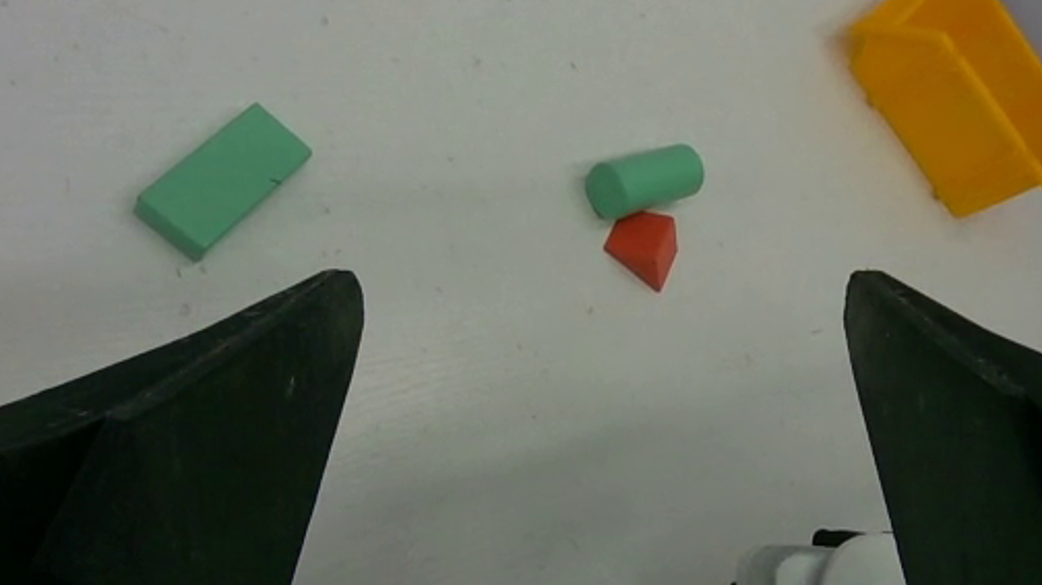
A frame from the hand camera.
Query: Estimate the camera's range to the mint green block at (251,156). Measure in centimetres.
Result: 30.7 centimetres
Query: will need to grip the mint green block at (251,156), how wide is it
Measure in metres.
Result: 0.029 metres
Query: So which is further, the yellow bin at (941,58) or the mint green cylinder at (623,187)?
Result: the yellow bin
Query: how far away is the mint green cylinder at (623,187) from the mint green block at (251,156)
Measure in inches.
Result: 6.6 inches
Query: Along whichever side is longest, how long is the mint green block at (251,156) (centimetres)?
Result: 5.9 centimetres
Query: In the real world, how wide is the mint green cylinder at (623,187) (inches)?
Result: 1.1 inches
